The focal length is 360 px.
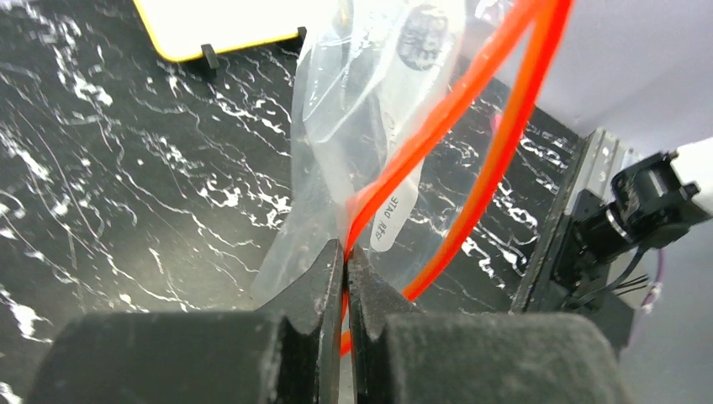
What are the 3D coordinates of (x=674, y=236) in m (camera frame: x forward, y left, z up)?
(0.390, -0.353, -0.033)

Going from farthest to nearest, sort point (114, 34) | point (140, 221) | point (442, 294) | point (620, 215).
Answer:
point (114, 34) → point (620, 215) → point (442, 294) → point (140, 221)

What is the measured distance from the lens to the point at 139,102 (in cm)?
42.0

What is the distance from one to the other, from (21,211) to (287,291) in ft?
1.178

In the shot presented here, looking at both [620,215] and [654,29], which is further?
[654,29]

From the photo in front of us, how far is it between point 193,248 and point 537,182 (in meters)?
0.485

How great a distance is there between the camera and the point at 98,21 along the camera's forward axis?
0.469 meters

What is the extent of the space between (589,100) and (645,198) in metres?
0.332

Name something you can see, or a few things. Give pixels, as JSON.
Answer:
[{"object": "zipper", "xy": [519, 111]}]

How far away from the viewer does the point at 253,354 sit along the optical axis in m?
0.032

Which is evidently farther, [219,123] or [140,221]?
[219,123]

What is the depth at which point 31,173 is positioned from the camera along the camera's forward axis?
341 mm

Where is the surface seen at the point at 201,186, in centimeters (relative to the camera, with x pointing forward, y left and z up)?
(38.5, 15.8, 2.0)

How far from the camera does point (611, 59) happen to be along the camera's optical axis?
0.591 metres

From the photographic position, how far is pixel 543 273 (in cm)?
45.1

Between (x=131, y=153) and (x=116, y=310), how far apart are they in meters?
0.167

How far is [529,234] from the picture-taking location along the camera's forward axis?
485 millimetres

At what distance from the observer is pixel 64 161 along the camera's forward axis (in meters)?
0.357
